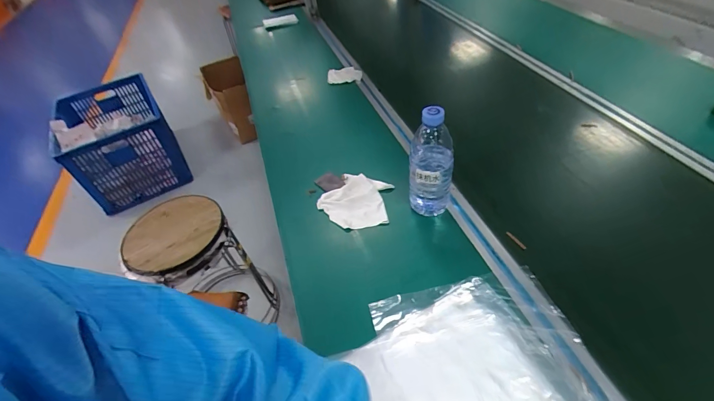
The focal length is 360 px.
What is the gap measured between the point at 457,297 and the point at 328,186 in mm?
326

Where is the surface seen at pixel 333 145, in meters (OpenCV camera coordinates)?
(-0.087, -0.202, 1.305)

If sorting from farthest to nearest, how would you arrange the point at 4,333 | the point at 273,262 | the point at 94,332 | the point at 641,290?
the point at 273,262 → the point at 641,290 → the point at 94,332 → the point at 4,333

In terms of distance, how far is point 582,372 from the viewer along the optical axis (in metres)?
0.433

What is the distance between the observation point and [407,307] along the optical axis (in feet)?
1.708

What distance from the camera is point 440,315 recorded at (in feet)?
1.632

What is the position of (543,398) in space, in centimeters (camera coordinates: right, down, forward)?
(21.6, 22.9, 41.3)

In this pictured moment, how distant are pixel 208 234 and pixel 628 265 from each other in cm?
110.5

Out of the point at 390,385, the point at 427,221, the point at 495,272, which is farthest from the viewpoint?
the point at 427,221

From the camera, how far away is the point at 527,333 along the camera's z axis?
47.1cm

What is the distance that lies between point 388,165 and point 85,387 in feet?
3.334

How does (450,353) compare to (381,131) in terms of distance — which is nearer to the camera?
(450,353)

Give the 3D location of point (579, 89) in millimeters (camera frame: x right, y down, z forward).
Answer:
(551, -276, 887)

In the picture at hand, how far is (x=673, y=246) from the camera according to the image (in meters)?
0.837

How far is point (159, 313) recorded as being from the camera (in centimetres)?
31.9

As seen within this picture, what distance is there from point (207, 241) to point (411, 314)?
699 mm

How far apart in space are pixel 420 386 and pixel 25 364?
375 mm

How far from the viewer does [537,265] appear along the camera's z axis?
98.8 centimetres

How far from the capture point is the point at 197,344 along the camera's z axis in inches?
12.65

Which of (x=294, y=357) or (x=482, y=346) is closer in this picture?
(x=294, y=357)

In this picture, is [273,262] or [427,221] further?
[273,262]

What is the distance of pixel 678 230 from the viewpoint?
82.3cm

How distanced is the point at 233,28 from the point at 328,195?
1802mm
